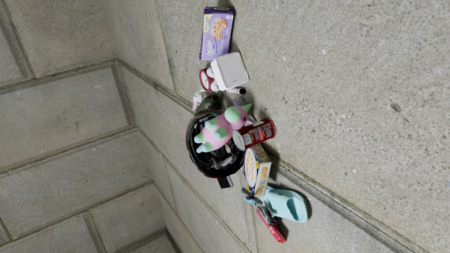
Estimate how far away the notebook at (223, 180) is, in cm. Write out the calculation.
Edge pixels: (212, 158), (225, 188)
Real size ≈ 15.6 cm
Size in the image = √((225 - 212)² + (188 - 158)²) = 33 px
Focal length ≈ 320 px
Depth = focal length · real size / size in the image = 320 · 15.6 / 33 = 151.3 cm
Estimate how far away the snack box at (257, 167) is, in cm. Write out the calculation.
Edge pixels: (261, 145), (253, 196)
Real size ≈ 17.8 cm
Size in the image = √((261 - 253)² + (196 - 145)²) = 52 px
Depth = focal length · real size / size in the image = 320 · 17.8 / 52 = 109.5 cm
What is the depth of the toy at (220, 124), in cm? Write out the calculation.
Edge pixels: (197, 148), (250, 107)
Real size ≈ 22.8 cm
Size in the image = √((250 - 197)² + (148 - 107)²) = 67 px
Depth = focal length · real size / size in the image = 320 · 22.8 / 67 = 108.9 cm
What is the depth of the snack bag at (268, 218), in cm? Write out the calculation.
Edge pixels: (256, 206), (277, 225)
Real size ≈ 10.5 cm
Size in the image = √((277 - 256)² + (225 - 206)²) = 28 px
Depth = focal length · real size / size in the image = 320 · 10.5 / 28 = 120.0 cm
